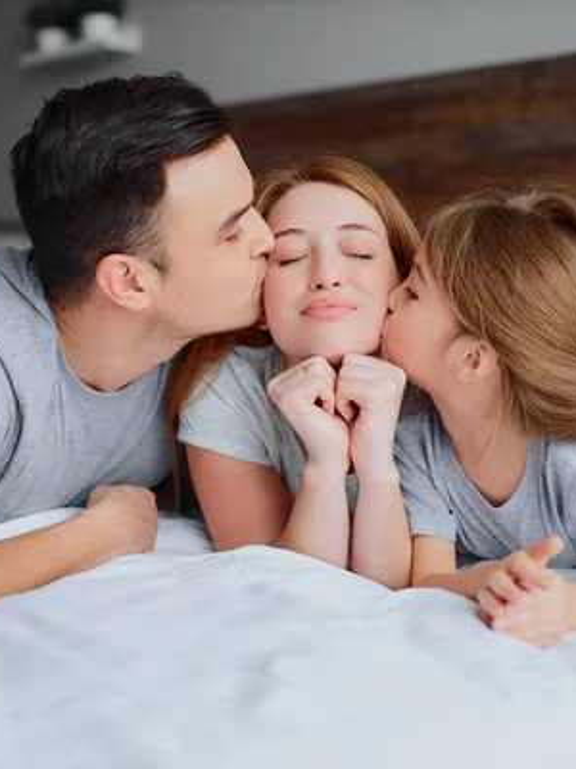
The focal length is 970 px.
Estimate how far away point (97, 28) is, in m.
3.567
